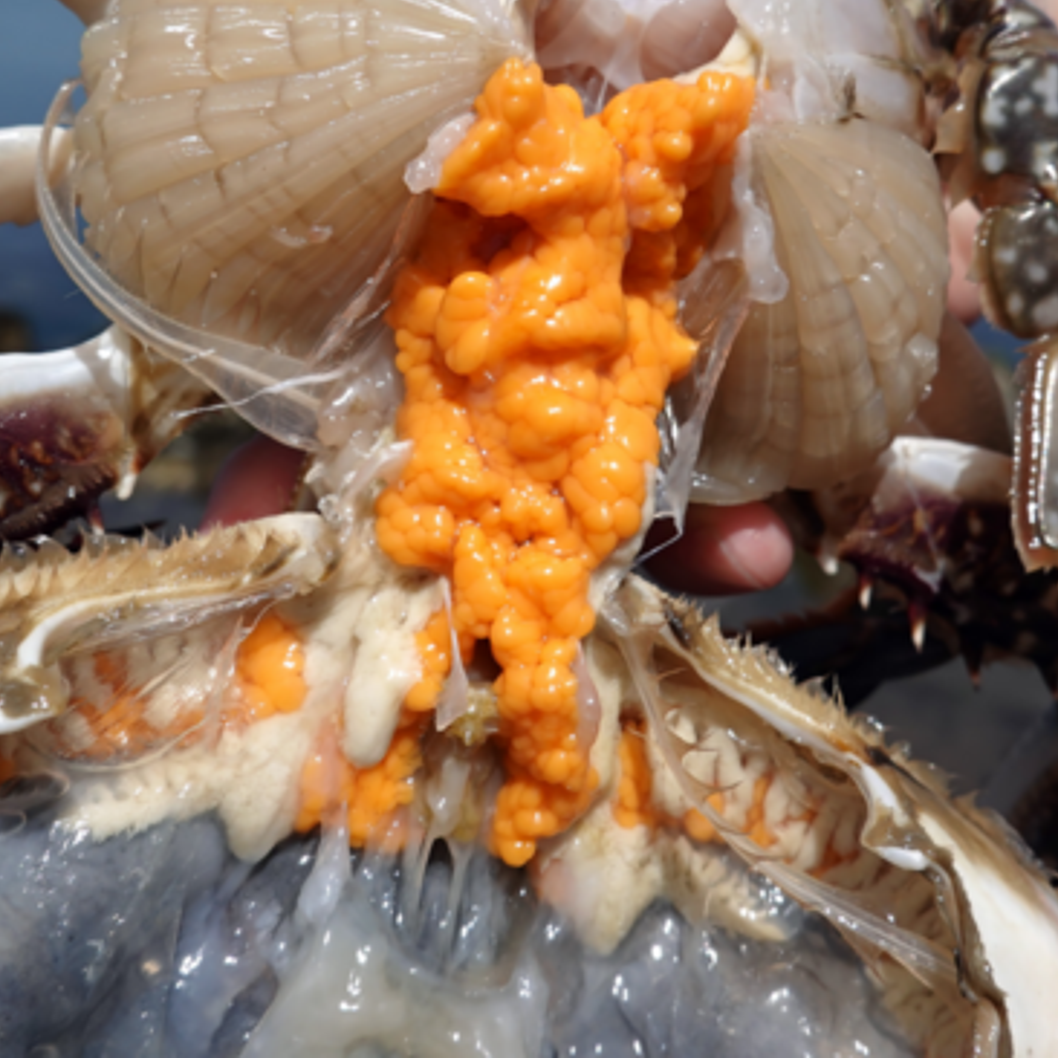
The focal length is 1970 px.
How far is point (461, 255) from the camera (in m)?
0.224
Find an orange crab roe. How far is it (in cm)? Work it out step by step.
Location: (547, 385)
Edges: (495, 848), (576, 96)
Size in pixels = √((576 − 495)² + (848 − 96)²) = 756 px
Real size ≈ 8.5 cm
Depth = focal length × real size / size in pixels = 1970 × 8.5 / 756 = 22.1 cm
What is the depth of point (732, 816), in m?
0.234
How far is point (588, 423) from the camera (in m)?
0.220
